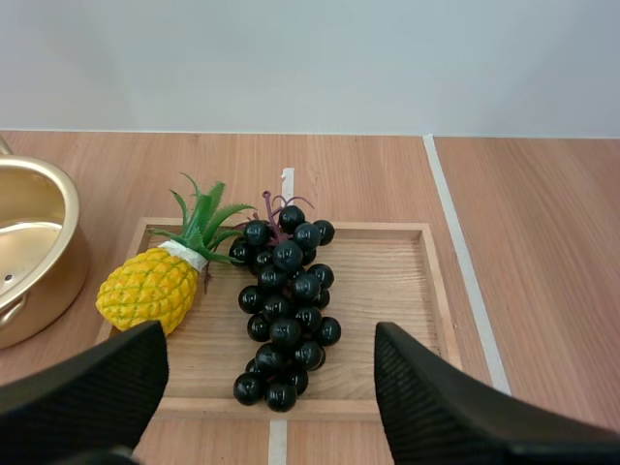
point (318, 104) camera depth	41.3 centimetres.
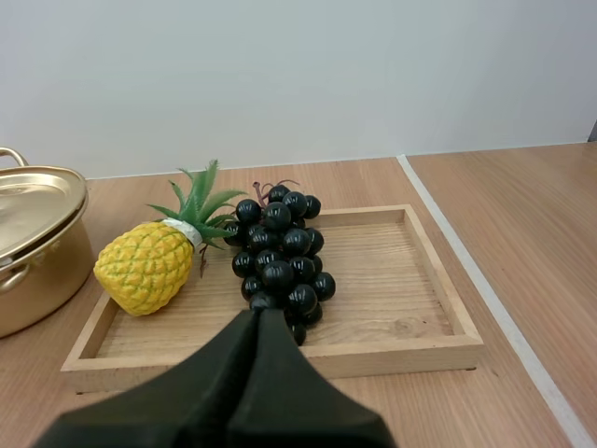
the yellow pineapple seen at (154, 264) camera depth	24.8 centimetres.
